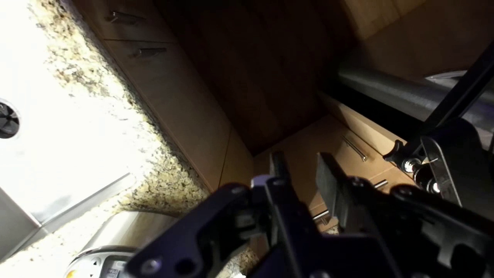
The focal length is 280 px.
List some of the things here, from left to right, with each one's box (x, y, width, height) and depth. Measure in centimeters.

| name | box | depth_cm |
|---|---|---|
| white sink | [0, 3, 133, 258] | 66.8 |
| wooden drawer | [73, 0, 104, 42] | 97.5 |
| wooden cabinet | [74, 0, 179, 192] | 75.3 |
| wooden drawer | [105, 41, 126, 150] | 75.9 |
| wooden drawer | [272, 115, 121, 100] | 112.4 |

